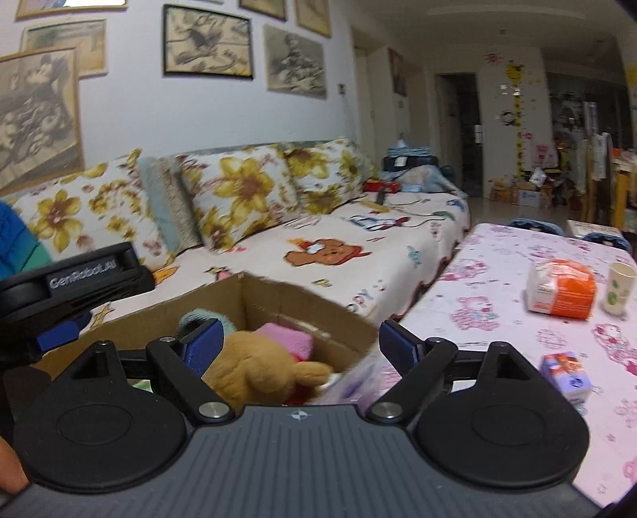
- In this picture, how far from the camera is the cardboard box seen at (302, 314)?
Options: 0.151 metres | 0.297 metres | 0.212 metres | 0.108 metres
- 0.297 metres
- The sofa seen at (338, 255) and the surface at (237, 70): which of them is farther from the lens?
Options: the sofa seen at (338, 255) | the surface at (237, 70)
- the surface at (237, 70)
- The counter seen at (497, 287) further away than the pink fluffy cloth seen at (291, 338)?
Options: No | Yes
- Yes
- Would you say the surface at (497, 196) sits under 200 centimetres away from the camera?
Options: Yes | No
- No
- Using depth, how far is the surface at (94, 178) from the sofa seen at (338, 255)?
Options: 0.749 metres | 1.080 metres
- 0.749 metres
